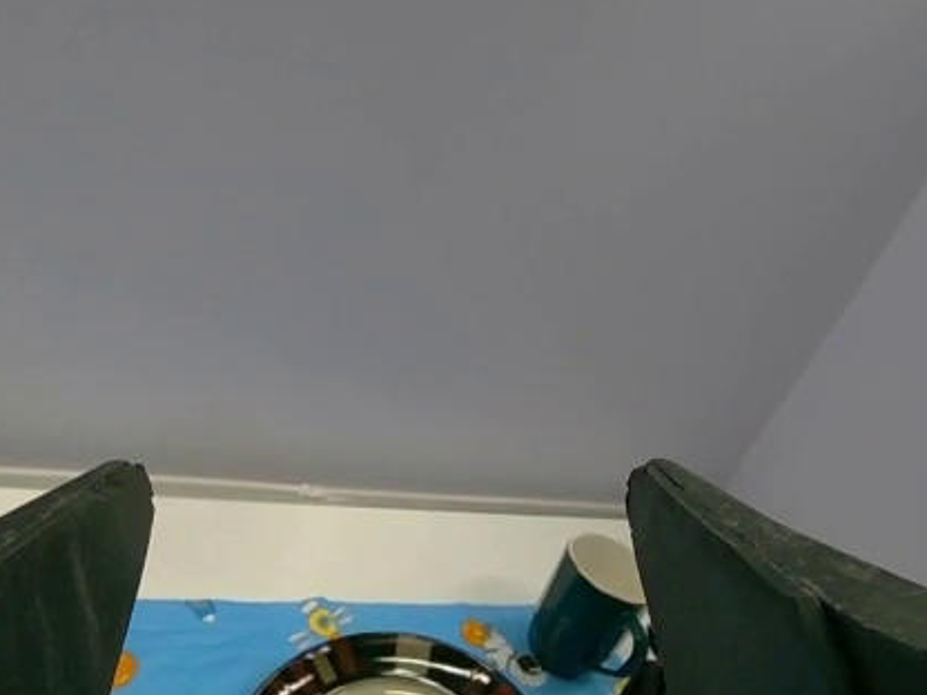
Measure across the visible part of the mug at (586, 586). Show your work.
Actual size ≈ 11.3 cm
Edge pixels: (585, 535), (590, 669)
Size in pixels = sqrt((590 - 585)^2 + (669 - 535)^2) = 134 px
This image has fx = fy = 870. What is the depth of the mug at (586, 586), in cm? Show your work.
Depth = focal length * actual size / size in pixels = 870 * 11.3 / 134 = 73.4 cm
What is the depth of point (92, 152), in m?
0.613
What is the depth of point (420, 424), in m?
0.871
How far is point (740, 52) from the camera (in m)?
0.742
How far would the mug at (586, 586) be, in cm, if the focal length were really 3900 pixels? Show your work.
Depth = focal length * actual size / size in pixels = 3900 * 11.3 / 134 = 328.9 cm
